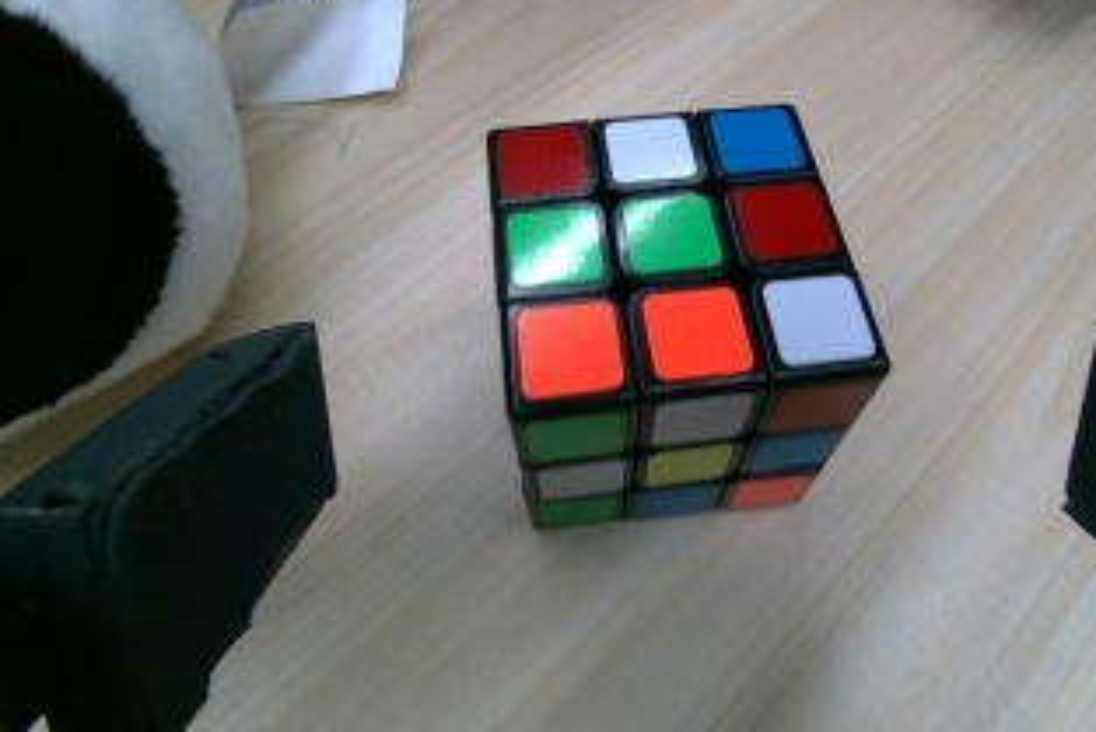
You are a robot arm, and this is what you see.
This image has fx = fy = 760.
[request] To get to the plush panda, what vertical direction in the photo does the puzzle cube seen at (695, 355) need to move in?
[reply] up
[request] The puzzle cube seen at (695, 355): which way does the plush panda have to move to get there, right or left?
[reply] right
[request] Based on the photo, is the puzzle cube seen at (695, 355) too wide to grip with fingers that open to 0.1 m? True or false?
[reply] false
